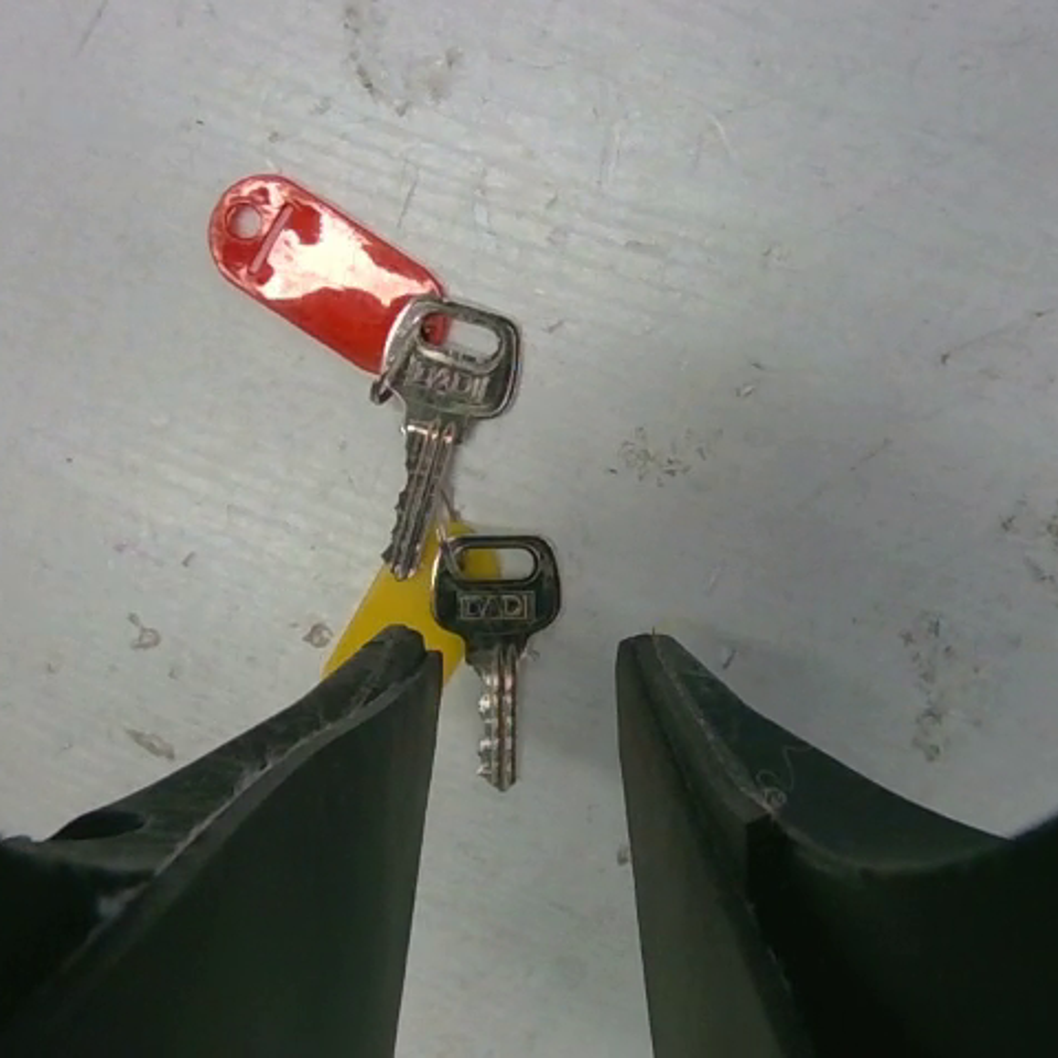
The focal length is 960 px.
Question: After rotating the frame by 180°, which direction from the red-tagged key at 331,276, left or right, would you look to find the bare silver key at 492,611?
Answer: left

Question: If the red-tagged key at 331,276 and the bare silver key at 492,611 were packed in a box in reverse order from how the photo shows them, which side would the red-tagged key at 331,276 be on, left or right?
Answer: right

